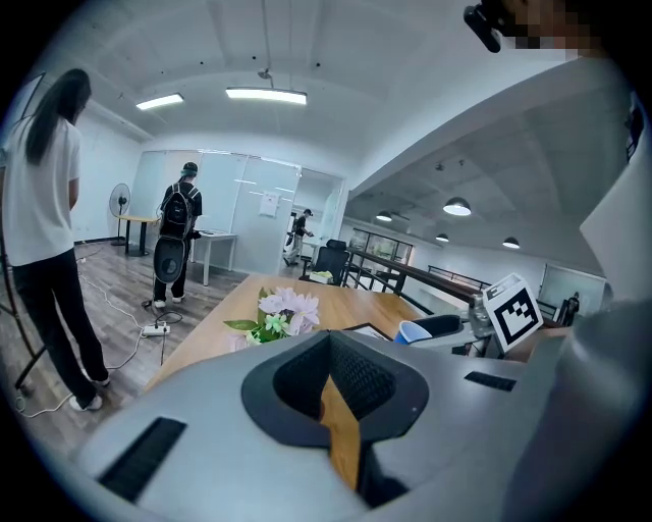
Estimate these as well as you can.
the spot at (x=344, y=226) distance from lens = 6.03 m.
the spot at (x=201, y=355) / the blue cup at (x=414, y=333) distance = 0.45 m.
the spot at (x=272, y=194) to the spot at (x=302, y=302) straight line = 3.04 m.
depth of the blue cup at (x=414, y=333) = 0.24 m.
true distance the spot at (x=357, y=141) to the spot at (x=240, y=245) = 3.34 m.
